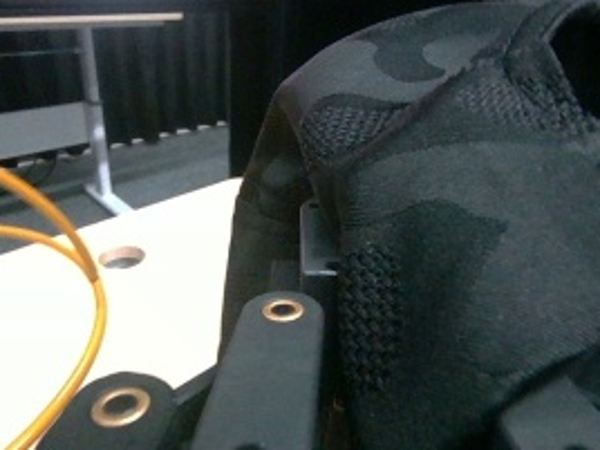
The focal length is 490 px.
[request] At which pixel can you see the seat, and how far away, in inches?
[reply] I can't see the seat here.
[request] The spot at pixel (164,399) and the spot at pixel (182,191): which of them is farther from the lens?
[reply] The spot at pixel (182,191), it's more distant.
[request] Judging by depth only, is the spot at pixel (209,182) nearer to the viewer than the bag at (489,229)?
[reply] No.
